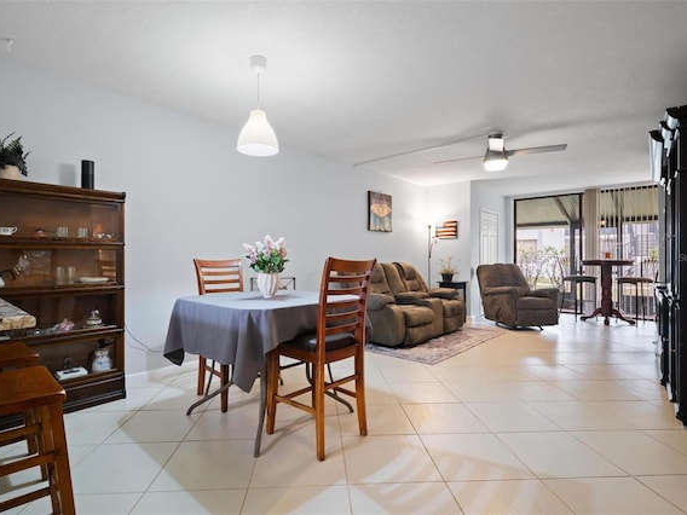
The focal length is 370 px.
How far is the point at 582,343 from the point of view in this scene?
15.3ft

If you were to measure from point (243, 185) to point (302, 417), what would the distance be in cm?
251

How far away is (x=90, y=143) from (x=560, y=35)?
3.42 m

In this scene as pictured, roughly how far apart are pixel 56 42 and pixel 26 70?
496mm

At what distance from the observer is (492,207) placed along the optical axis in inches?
291

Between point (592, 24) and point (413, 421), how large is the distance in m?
2.64

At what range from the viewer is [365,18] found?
2130 mm

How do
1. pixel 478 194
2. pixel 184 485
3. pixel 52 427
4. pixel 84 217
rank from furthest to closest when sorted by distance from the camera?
pixel 478 194 → pixel 84 217 → pixel 184 485 → pixel 52 427

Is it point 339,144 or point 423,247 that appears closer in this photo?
point 339,144

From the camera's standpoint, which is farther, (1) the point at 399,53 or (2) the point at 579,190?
(2) the point at 579,190

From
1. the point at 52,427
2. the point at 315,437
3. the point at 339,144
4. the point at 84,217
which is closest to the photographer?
the point at 52,427

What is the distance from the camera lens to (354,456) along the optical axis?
1.98 meters

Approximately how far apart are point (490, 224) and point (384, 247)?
2.58m

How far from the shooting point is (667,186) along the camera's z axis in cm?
307

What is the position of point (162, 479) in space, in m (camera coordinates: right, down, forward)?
(-0.86, 1.06, 1.74)

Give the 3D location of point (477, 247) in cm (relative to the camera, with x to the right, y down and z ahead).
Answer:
(239, -19, 672)

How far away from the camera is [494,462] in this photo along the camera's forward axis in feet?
6.32

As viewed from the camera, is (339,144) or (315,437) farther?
(339,144)

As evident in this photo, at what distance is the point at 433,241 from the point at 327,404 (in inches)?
187

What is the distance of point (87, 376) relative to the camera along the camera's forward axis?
8.57ft

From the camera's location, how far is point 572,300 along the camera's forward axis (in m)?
7.48

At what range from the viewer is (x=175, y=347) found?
238 cm

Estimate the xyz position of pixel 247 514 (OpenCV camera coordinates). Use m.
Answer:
(-0.40, 1.06, 1.52)
